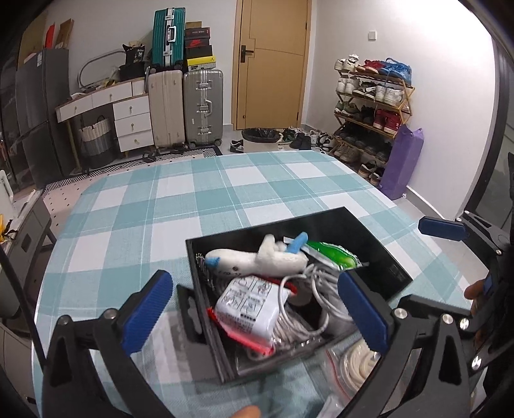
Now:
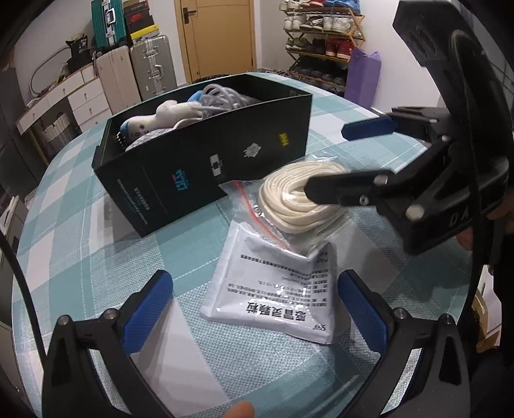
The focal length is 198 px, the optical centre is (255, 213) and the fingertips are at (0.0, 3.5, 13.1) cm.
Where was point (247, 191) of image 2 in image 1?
[334, 358]
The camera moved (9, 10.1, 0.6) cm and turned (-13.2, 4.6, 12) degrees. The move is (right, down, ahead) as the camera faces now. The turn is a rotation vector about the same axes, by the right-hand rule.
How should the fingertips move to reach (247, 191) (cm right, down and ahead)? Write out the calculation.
Match in image 1: (334, 358)
Lens distortion: too large to triangulate
Estimated depth ≈ 16.2 cm
Right of the camera = (x - centre x) · depth / focal length = (247 - 255) · 16.2 / 198 = -0.7 cm
Down from the camera = (y - centre y) · depth / focal length = (191 - 213) · 16.2 / 198 = -1.8 cm
From the fingertips = (right, down, depth) - fingertips = (-0.7, -1.8, 16.2) - (0.0, 3.5, 13.1) = (-0.7, -5.3, 3.1) cm
Would the fingertips close on that exact spot? no
